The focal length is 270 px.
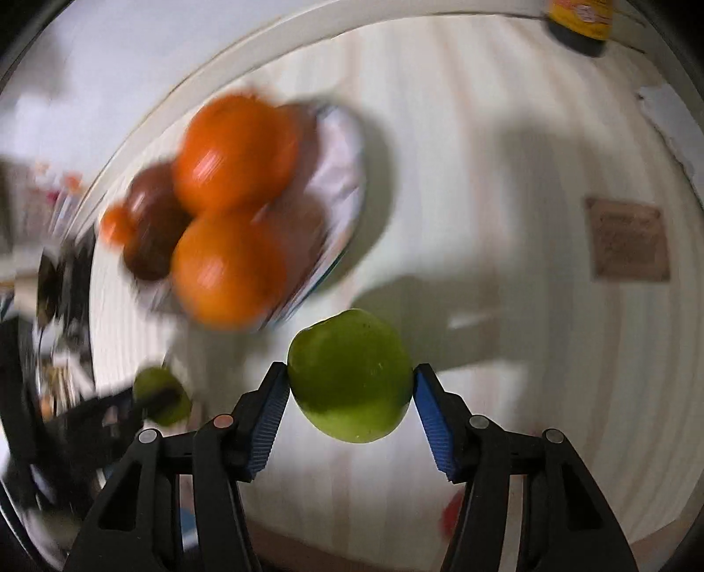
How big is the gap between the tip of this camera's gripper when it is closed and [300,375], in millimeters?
34

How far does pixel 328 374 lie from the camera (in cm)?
9.8

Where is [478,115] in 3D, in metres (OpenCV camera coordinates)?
(0.079, -0.113, 0.125)

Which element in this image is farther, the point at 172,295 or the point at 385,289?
the point at 172,295

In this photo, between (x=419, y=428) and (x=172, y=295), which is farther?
(x=172, y=295)

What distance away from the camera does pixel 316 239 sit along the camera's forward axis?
0.500ft

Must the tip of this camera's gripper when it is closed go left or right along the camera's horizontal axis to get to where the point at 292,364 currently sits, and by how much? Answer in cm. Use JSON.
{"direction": "left", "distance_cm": 2.4}

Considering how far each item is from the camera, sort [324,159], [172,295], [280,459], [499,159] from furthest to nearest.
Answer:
[172,295], [280,459], [324,159], [499,159]

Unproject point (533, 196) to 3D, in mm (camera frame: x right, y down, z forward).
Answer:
(99, -55, 115)

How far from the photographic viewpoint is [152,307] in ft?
0.703

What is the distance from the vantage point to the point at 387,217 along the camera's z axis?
148 mm

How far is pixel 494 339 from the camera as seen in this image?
123mm

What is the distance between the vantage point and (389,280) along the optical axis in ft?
0.481

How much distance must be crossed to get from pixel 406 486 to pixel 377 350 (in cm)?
10.6

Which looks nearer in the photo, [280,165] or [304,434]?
[280,165]

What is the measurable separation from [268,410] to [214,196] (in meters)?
0.110

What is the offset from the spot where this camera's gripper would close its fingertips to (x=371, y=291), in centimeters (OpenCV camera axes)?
(1.1, -4.1, 2.1)

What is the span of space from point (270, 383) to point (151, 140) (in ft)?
1.525

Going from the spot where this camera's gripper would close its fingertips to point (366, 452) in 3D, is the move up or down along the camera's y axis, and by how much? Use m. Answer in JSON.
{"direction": "down", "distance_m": 0.057}

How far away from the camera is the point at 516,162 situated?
0.118 meters

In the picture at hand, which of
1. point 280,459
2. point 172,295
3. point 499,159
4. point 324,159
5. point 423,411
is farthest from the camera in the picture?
point 172,295

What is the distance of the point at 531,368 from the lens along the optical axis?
0.375 ft

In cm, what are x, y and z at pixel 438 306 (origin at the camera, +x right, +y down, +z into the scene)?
(4.6, 0.4, 13.6)

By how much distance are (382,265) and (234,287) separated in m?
0.079

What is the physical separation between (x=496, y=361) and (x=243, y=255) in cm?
13.1

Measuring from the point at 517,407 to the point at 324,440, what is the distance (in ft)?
0.389

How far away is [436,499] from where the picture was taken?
12.8 centimetres
